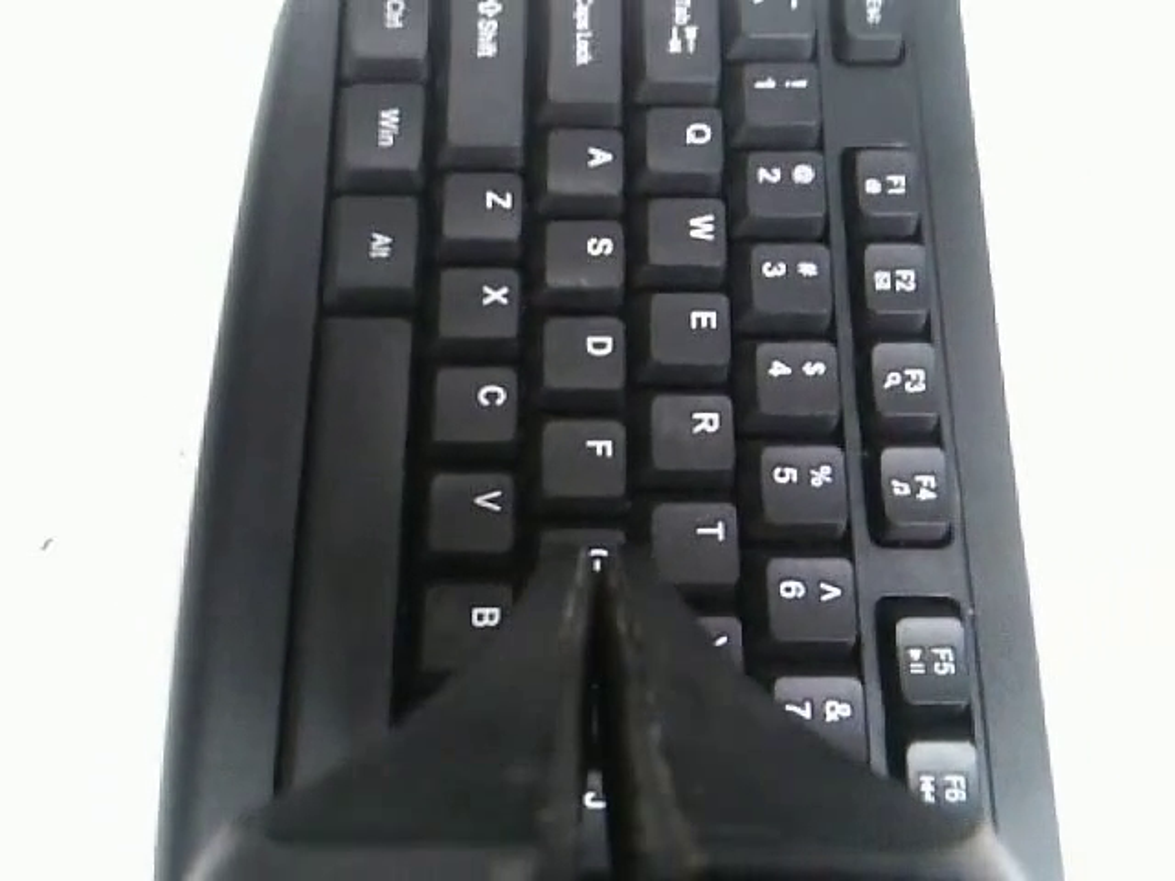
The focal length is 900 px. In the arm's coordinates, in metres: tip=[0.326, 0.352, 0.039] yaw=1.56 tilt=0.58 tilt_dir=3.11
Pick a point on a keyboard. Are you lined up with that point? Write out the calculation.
Keyboard: pixel (601, 274)
Where the gripper would land: (588, 647)
Gap right in the image: about 0.001 m
Gap up in the image: about 0.066 m
Image right, in the arm's axes = (cos(yaw), sin(yaw)) = (cos(1.56), sin(1.56)) = (0.011, 1.000)
Image up, in the arm's axes = (-sin(yaw), cos(yaw)) = (-1.000, 0.011)
Move = gap right * image right + gap up * image up = 0.001 * (0.011, 1.000) + 0.066 * (-1.000, 0.011) = (-0.066, 0.002) m
Goal = tip + move = (0.326, 0.352) + (-0.066, 0.002) = (0.260, 0.354) m
Length of the move = sqrt((-0.066)^2 + 0.002^2) = 0.066 m
Lined up (within 0.02 m)? 0.066 >= 0.02, so no
